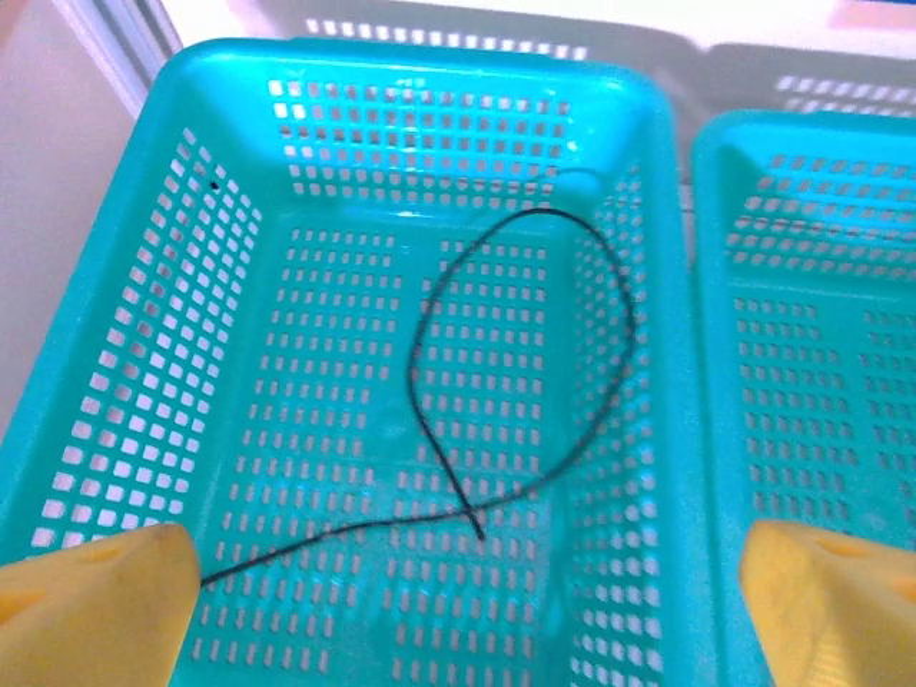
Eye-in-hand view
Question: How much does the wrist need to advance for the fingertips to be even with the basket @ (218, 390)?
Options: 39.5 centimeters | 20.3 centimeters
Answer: 20.3 centimeters

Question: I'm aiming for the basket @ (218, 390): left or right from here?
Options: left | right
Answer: left

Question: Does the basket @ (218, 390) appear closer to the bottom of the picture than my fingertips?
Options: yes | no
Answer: no

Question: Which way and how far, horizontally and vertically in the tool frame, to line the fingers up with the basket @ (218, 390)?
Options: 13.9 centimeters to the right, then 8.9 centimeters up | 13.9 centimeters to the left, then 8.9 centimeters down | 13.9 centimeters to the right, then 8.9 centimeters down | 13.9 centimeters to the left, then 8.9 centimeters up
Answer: 13.9 centimeters to the left, then 8.9 centimeters down

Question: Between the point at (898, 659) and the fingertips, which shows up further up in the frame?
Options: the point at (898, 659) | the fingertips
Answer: the fingertips

